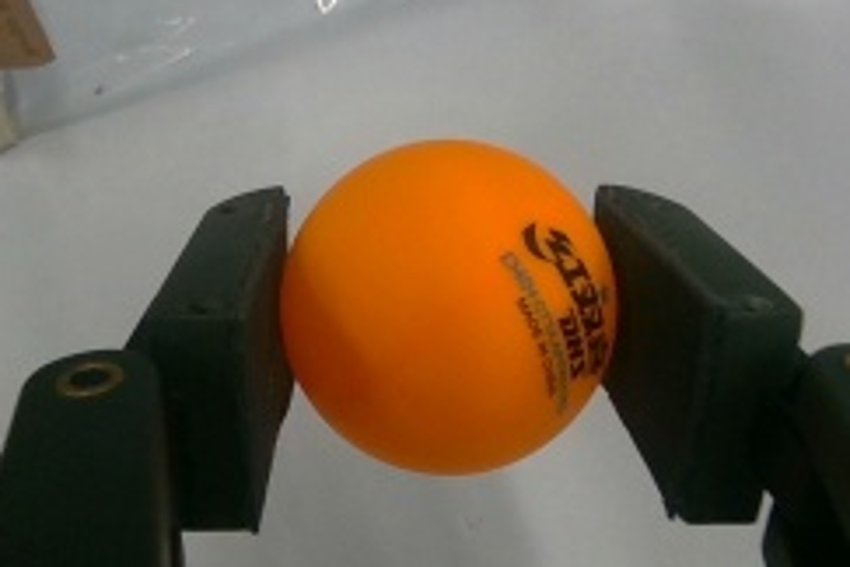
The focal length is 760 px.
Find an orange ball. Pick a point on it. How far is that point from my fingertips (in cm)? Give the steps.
Where the fingertips would meet: at (447, 310), depth ≈ 11.2 cm
Orange ball: at (445, 288), depth ≈ 8.5 cm
Ahead = object depth - fingertip depth = 8.5 - 11.2 = -2.7 cm
Right of the fingertips ≈ -0.2 cm
Down from the fingertips ≈ -0.4 cm
Distance = sqrt(ahead^2 + right^2 + down^2) = sqrt((-2.7)^2 + (-0.2)^2 + (-0.4)^2) = 2.7 cm
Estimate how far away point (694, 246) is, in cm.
8.7
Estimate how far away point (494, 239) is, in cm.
8.7
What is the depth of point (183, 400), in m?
0.078
